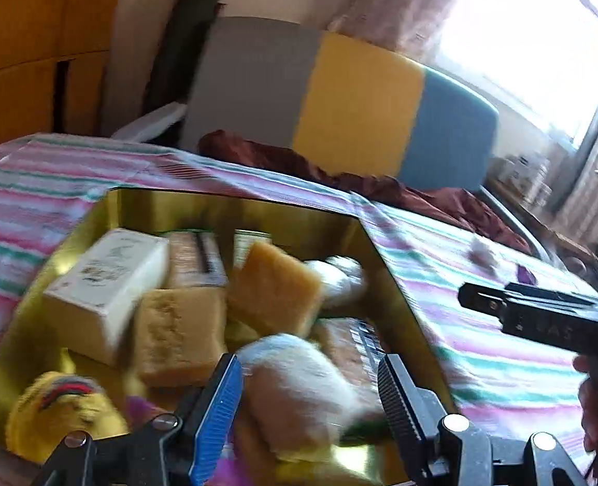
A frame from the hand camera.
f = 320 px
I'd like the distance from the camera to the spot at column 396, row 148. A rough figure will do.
104 centimetres

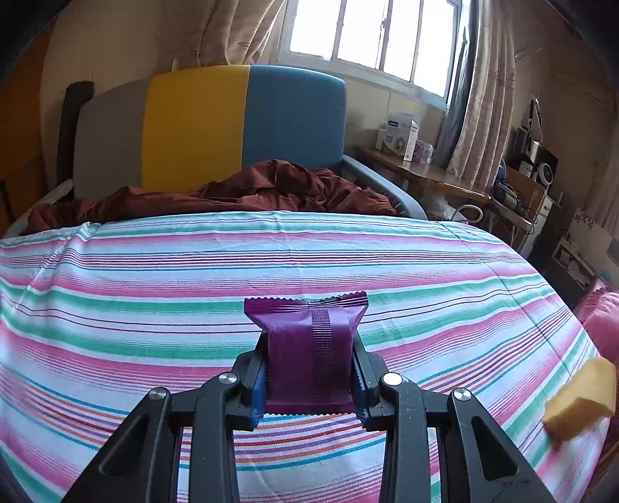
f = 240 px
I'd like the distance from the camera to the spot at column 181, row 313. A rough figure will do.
18 centimetres

